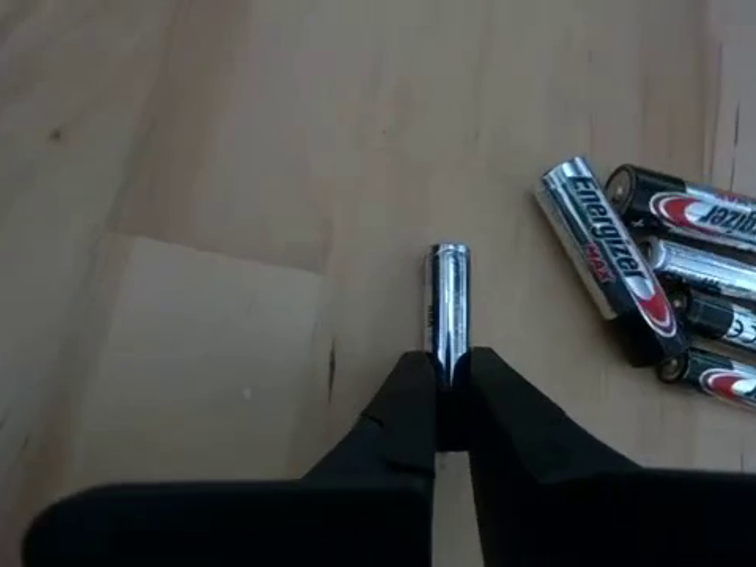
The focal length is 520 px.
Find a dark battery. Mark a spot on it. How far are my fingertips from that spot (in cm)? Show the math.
Where the fingertips would meet: pixel (439, 373), depth ≈ 10.9 cm
Dark battery: pixel (622, 284), depth ≈ 10.9 cm
Ahead = object depth − fingertip depth = 10.9 − 10.9 = 0.0 cm
Right of the fingertips ≈ 3.9 cm
Down from the fingertips ≈ -1.9 cm
Distance = √(ahead² + right² + down²) = √(0.0² + 3.9² + (-1.9)²) = 4.3 cm
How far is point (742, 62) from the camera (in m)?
0.13
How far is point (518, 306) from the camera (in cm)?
11.1
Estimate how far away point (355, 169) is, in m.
0.11
